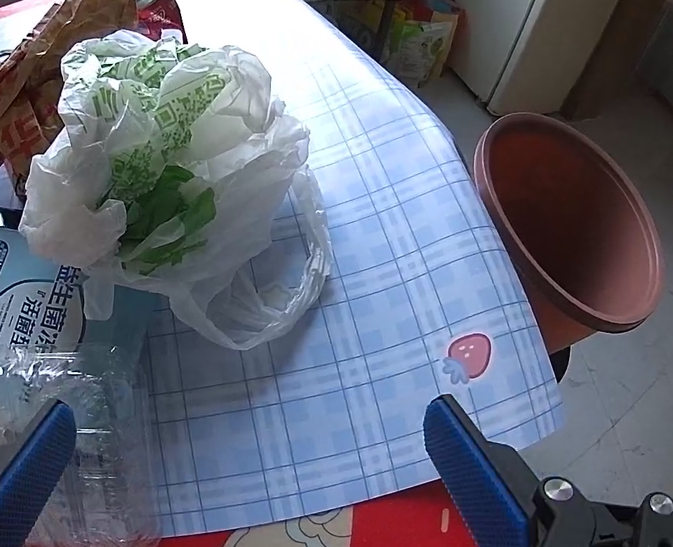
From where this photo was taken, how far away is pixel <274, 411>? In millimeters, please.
221 millimeters
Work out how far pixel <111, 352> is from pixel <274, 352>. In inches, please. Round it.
4 inches
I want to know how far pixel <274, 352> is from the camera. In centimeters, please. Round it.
24 centimeters
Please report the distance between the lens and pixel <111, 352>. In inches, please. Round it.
7 inches
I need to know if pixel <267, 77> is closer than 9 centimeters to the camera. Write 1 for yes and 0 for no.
0
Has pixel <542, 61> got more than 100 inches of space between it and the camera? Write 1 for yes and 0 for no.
0
